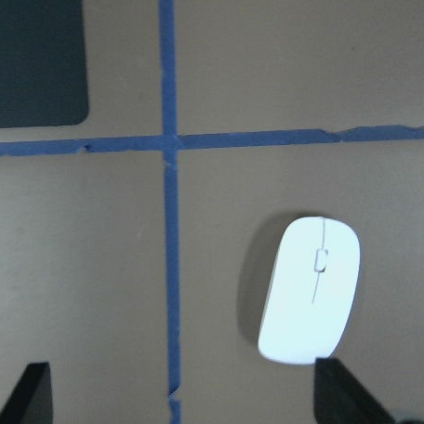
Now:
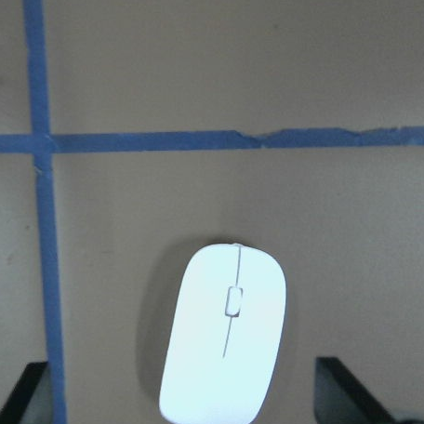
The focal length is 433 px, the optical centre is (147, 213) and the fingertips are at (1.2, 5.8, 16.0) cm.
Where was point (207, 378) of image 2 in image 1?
[299, 321]
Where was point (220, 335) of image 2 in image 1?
[310, 286]
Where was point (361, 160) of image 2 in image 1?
[417, 150]
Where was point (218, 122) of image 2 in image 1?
[307, 122]
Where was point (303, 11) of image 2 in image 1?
[373, 36]
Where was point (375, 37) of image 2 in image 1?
out of view
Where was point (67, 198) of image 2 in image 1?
[188, 184]
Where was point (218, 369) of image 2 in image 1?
[307, 313]
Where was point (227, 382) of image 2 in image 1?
[314, 324]
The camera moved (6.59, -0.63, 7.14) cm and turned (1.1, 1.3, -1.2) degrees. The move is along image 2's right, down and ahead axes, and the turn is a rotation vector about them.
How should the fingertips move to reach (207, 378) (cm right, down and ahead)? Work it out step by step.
Same point in image 1: (299, 321)
Lens distortion: small
Without the rotation = (299, 321) rotated by (-1.1, -1.3, 1.2) degrees = (286, 332)
Disparity in x = 286 - 207 = 79 px
Pixels from centre = 286 - 147 = 139 px
Depth = (focal length × move right - pixels from centre × move ahead) / disparity = (433 × 6.59 - 139 × 7.14) / 79 = (2853.47 - 992.46) / 79 = 1861.01 / 79 = 23.6 cm
Right of the camera = (x - centre x) × depth / focal length = (207 - 147) × 23.6 / 433 = 3.3 cm
Down from the camera = (y - centre y) × depth / focal length = (378 - 213) × 23.6 / 433 = 9.0 cm
From the fingertips = (right, down, depth) - fingertips = (3.3, 9.0, 23.6) - (1.2, 5.8, 16.0) = (2.1, 3.2, 7.6) cm
Between the fingers? no
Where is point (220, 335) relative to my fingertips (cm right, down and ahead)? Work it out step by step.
Same point in image 1: (310, 286)
Lens distortion: small
Without the rotation = (310, 286) rotated by (-1.1, -1.3, 1.2) degrees = (298, 297)
Disparity in x = 298 - 220 = 78 px
Pixels from centre = 298 - 147 = 151 px
Depth = (focal length × move right - pixels from centre × move ahead) / disparity = (433 × 6.59 - 151 × 7.14) / 78 = (2853.47 - 1078.14) / 78 = 1775.33 / 78 = 22.8 cm
Right of the camera = (x - centre x) × depth / focal length = (220 - 147) × 22.8 / 433 = 3.8 cm
Down from the camera = (y - centre y) × depth / focal length = (335 - 213) × 22.8 / 433 = 6.4 cm
From the fingertips = (right, down, depth) - fingertips = (3.8, 6.4, 22.8) - (1.2, 5.8, 16.0) = (2.6, 0.6, 6.8) cm
Between the fingers? no
